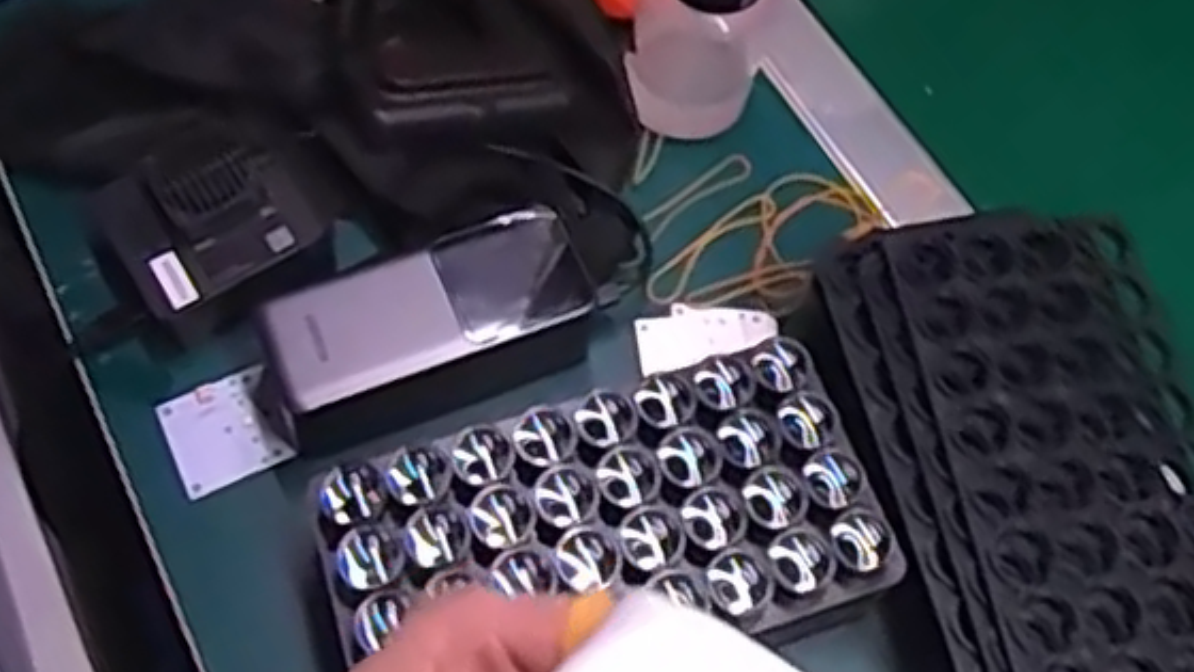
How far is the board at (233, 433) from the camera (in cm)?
52.5
